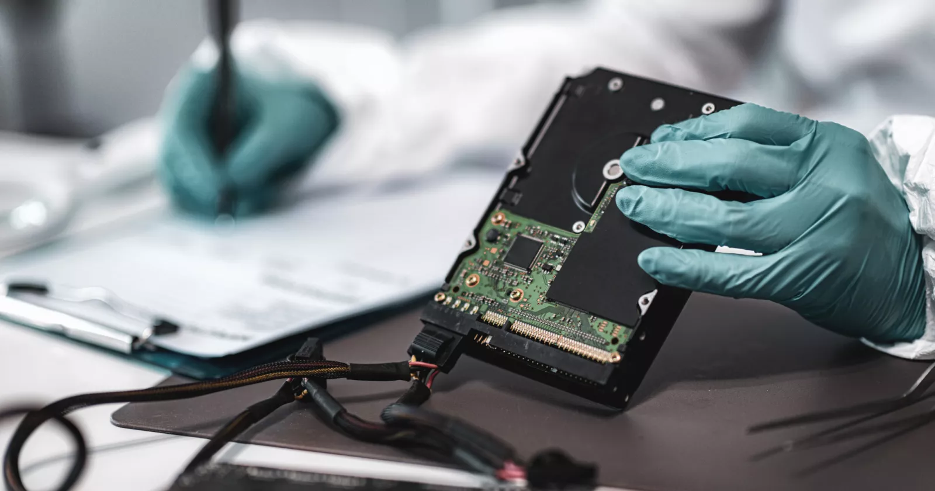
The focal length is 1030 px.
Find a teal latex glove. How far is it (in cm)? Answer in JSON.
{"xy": [793, 222], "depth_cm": 46.2}
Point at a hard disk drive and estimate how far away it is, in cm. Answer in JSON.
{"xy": [567, 251], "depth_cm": 47.7}
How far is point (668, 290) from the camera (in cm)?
45.3
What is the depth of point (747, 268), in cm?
46.0
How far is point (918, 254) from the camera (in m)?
0.497
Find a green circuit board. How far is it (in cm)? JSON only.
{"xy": [526, 284], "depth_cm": 47.6}
